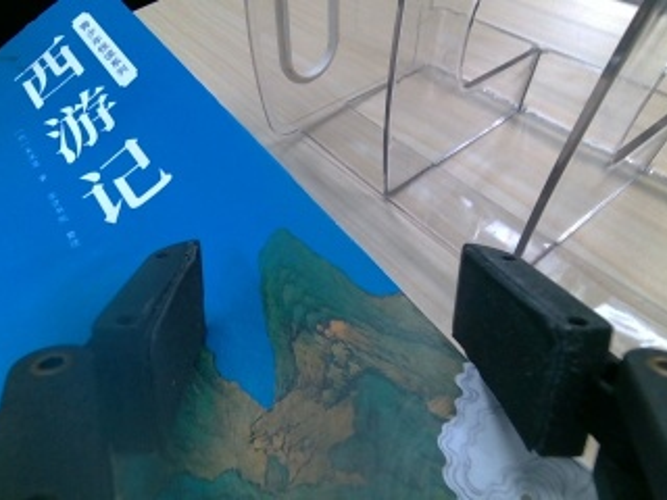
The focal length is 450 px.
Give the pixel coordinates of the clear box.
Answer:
(495, 126)

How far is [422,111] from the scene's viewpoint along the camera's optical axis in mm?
308

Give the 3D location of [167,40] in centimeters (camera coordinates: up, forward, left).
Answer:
(18.5, 38.6, 14.6)

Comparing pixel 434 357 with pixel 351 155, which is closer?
pixel 434 357

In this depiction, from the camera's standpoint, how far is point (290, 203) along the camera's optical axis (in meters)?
0.104

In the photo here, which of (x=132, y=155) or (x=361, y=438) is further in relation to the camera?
(x=132, y=155)

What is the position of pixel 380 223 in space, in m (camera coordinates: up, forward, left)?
(0.014, 0.250, -0.025)

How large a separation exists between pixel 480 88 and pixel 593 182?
0.337 feet

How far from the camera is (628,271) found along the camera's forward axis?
22.6 cm

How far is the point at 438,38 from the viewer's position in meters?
0.359

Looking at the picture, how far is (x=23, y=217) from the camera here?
0.434 feet

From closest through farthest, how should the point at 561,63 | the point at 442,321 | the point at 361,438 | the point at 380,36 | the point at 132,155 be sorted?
the point at 361,438
the point at 132,155
the point at 442,321
the point at 561,63
the point at 380,36

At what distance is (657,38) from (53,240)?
0.607 feet

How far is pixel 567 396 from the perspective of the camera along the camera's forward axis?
0.068 m

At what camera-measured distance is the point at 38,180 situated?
138 mm

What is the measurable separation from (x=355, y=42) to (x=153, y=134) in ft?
0.888

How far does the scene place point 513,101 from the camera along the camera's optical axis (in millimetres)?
310
